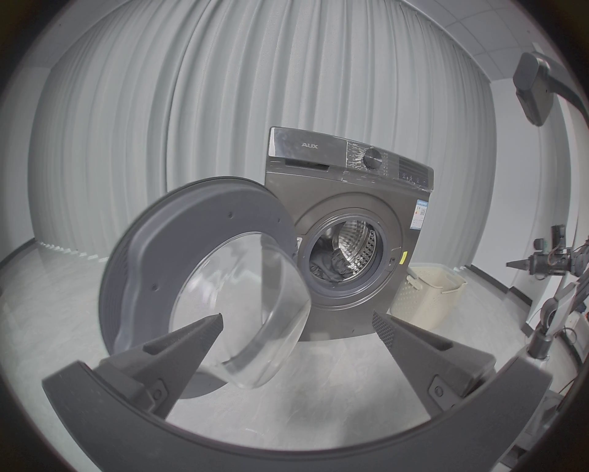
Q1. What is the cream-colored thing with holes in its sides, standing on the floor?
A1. A laundry basket

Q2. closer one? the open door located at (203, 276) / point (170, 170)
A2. open door located at (203, 276)

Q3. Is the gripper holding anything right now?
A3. No, its jaws are open and nothing is held between them.

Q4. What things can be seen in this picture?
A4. Washing machine, basket, curtain, gripper, metal stand

